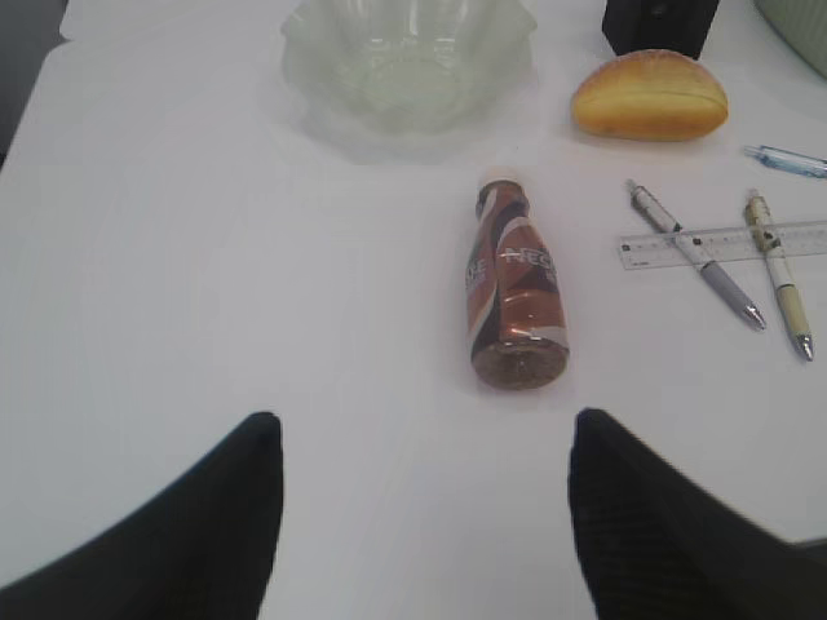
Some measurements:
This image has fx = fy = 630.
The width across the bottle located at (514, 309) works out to 5.4 cm.
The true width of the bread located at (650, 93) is 6.7 cm.
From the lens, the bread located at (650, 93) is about 48.5 cm away.
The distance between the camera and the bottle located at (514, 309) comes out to 35.9 cm.
